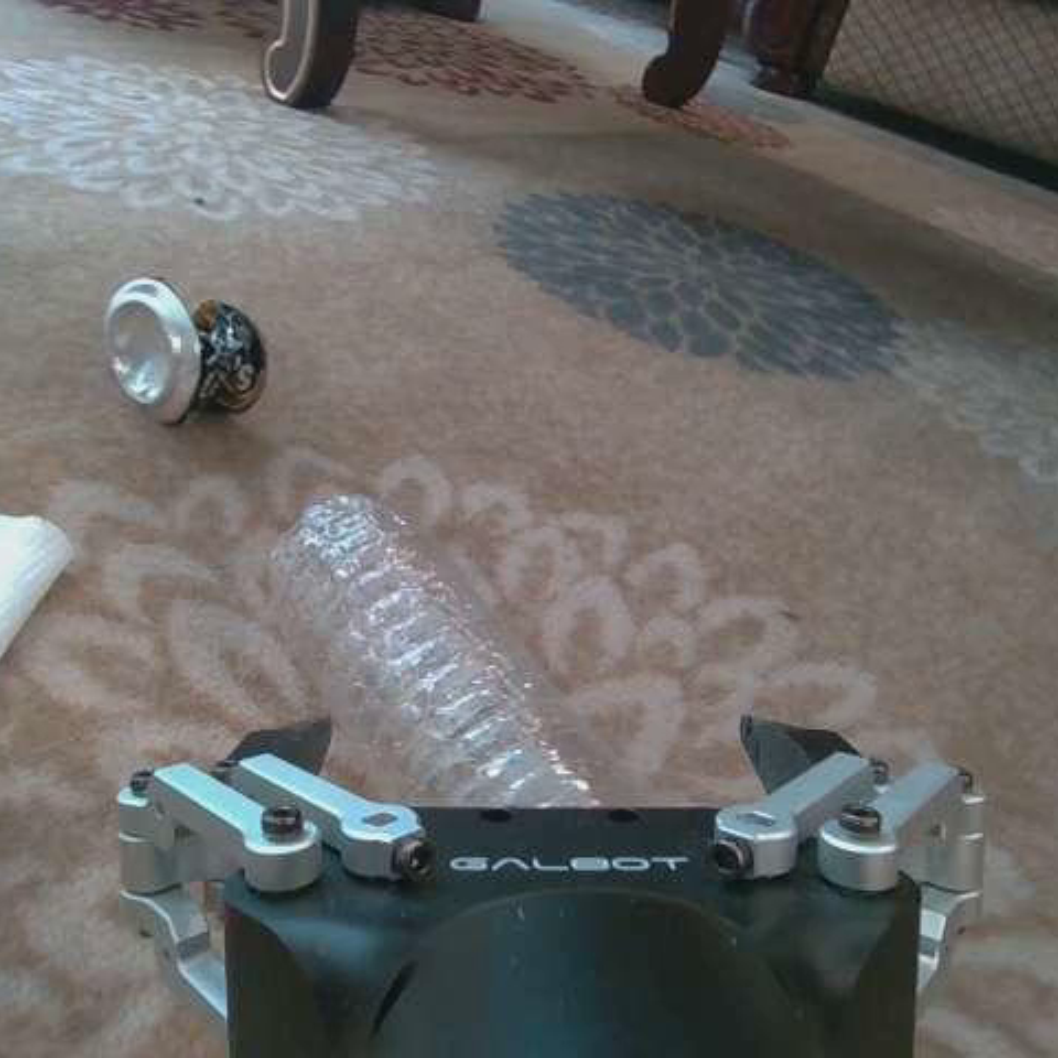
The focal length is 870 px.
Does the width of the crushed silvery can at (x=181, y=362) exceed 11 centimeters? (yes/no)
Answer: No
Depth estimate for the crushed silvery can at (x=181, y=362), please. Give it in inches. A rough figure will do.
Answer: 15 inches
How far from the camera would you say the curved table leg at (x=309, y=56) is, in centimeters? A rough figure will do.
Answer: 87 centimeters
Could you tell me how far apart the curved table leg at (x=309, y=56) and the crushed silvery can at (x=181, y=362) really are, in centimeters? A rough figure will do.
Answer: 63 centimeters
